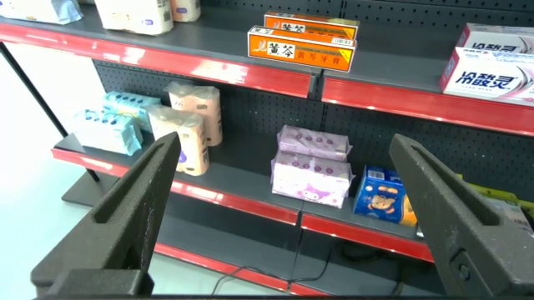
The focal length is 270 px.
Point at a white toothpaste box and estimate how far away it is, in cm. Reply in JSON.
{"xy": [488, 75], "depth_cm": 37.5}
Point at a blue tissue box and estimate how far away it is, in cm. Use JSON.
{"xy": [123, 103], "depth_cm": 82.4}
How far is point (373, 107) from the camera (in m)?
0.43
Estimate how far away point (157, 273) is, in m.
0.98
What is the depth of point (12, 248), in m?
1.07
